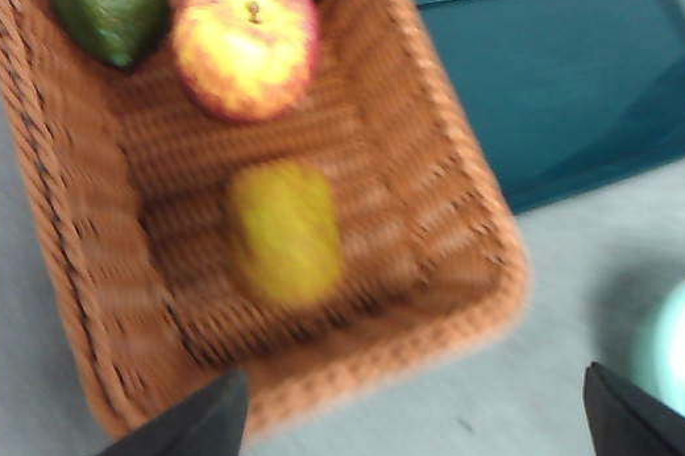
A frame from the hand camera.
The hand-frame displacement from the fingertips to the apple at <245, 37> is 8 centimetres to the left, 6 centimetres up and 18 centimetres forward.
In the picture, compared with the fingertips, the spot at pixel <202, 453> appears lower.
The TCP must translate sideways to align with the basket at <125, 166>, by 15 centimetres to the left.
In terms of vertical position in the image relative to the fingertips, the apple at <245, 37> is further up.
